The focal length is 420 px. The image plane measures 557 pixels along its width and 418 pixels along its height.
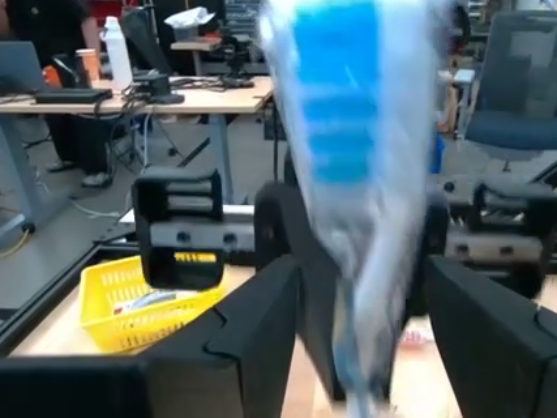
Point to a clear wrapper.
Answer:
(342,109)

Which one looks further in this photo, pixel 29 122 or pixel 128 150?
pixel 29 122

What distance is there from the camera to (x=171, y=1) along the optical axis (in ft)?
15.489

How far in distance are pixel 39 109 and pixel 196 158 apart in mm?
1574

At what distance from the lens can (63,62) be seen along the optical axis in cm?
222.3

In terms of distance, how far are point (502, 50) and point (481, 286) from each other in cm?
288.4

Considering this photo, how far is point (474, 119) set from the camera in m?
2.439

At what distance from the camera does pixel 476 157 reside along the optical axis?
9.658 ft

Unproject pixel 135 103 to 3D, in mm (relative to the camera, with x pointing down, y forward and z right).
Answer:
(-462, 1925, -623)

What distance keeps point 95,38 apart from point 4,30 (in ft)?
1.542

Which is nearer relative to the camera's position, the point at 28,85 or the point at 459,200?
the point at 459,200

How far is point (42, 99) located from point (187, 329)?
7.583 ft

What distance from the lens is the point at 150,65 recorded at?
2.384 m

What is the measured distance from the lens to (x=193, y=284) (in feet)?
0.679

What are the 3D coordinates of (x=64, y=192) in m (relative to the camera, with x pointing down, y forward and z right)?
(-0.112, 3.036, -1.441)

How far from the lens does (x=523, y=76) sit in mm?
2358

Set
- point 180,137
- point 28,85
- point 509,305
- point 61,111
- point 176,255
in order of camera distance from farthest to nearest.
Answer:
point 180,137, point 28,85, point 61,111, point 176,255, point 509,305

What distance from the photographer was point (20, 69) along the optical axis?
217.9cm
